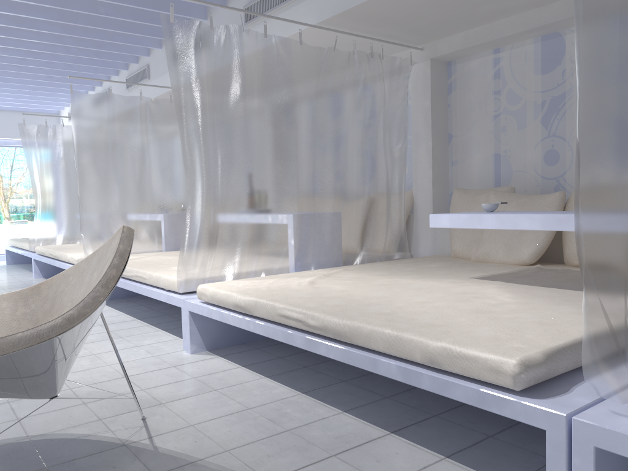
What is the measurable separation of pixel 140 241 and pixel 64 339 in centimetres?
367

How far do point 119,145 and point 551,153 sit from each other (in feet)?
12.0

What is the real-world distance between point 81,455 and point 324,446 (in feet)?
2.67

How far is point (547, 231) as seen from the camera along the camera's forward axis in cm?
323

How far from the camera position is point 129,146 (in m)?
5.06

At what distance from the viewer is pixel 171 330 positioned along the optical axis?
3.61 metres

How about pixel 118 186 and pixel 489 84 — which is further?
pixel 118 186

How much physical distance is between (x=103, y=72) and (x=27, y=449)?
5.71 meters

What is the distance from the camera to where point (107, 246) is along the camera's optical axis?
2.08 meters

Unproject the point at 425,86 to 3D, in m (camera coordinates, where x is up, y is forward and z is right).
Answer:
(1.14, 4.17, 0.86)

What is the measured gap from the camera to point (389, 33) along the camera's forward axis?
3.85 m

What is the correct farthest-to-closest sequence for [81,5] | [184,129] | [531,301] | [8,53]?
[8,53] → [81,5] → [184,129] → [531,301]

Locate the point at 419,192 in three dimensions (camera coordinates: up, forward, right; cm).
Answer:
(34, 429, 83)

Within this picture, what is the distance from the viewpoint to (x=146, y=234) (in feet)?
16.9

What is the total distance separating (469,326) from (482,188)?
8.08 ft

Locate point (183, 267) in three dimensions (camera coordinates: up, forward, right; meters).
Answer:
(-0.18, 3.09, -0.74)

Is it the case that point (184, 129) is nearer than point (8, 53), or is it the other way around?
point (184, 129)

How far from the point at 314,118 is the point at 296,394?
76.7 inches

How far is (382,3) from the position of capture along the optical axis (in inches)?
128

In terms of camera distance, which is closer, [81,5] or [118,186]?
[81,5]

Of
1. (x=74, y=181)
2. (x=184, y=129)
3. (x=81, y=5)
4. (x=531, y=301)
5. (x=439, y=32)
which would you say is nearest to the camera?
(x=531, y=301)

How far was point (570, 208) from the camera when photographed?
3250 mm

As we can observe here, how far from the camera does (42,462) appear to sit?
178cm
